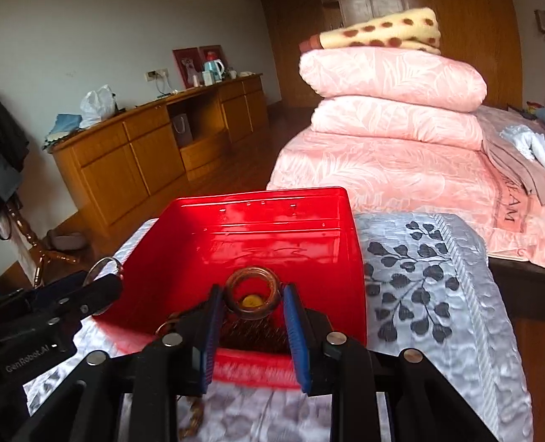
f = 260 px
Operator: How far is it from the surface at <174, 76> over to the coat stand at <41, 255>, in millimeters?
Robot: 1956
Operator: How far is the coat stand at <41, 255> from where the picture was taken, in millimeters?
Robot: 1051
Operator: Depth order question: does the surface at <174, 76> come after the surface at <118, 190> going away from the camera? Reply YES or NO.
Robot: YES
